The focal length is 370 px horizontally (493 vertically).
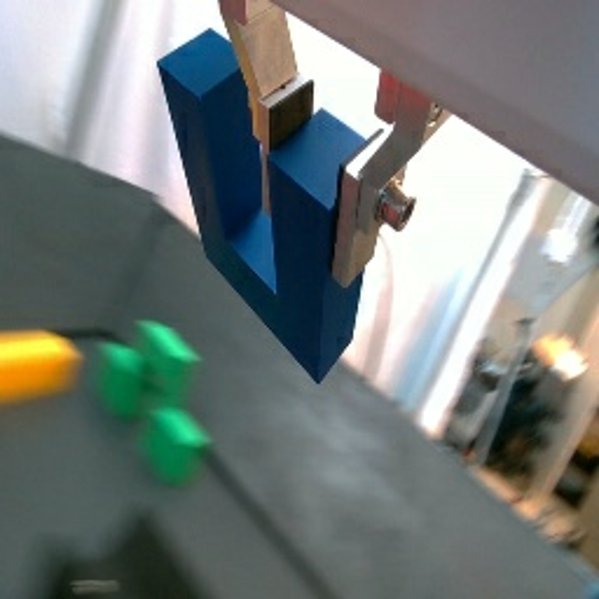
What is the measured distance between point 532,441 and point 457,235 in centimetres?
271.5

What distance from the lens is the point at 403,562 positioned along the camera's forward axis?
42.3cm

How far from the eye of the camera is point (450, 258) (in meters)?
0.556

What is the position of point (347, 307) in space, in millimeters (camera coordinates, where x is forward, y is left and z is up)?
(172, -26, -2)

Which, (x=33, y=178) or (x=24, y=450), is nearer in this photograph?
(x=24, y=450)

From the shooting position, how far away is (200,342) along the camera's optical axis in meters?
0.570

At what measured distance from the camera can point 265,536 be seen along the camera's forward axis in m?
0.435

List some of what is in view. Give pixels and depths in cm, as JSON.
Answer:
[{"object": "yellow bar", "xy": [33, 366], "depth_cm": 39.8}]

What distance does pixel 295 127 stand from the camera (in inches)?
5.32

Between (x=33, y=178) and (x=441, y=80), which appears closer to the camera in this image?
(x=441, y=80)

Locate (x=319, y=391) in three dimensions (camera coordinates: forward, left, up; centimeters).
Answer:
(52.6, -3.9, -9.6)

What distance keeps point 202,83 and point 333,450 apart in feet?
1.338

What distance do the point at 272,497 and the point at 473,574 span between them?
0.243m

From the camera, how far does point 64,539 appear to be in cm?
31.2

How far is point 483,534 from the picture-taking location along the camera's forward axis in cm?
43.7

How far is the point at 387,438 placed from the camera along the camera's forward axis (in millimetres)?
494

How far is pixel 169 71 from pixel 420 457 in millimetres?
455

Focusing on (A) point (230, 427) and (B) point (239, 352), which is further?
(B) point (239, 352)
